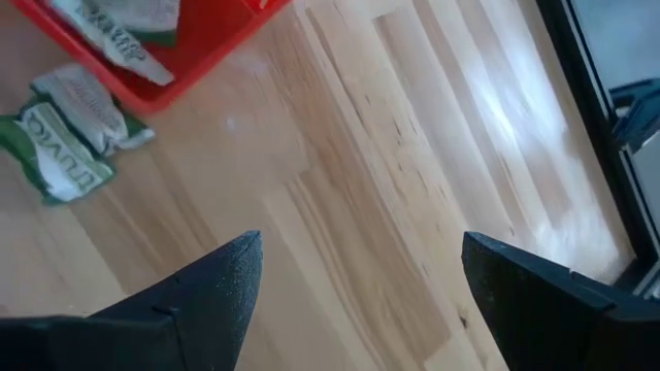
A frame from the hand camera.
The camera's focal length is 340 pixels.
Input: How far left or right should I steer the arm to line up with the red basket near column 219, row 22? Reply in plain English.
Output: Compared with the fingertips, the red basket near column 219, row 22 sits off to the side by 3.2 inches to the left.
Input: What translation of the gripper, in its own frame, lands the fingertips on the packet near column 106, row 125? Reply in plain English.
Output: Using the gripper's own axes, the move from the fingertips to the packet near column 106, row 125 is 5.1 inches to the left, 1.0 inches up and 3.1 inches forward.
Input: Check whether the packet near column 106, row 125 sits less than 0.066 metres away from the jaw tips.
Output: no
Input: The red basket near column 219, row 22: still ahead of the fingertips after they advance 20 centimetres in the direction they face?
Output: no
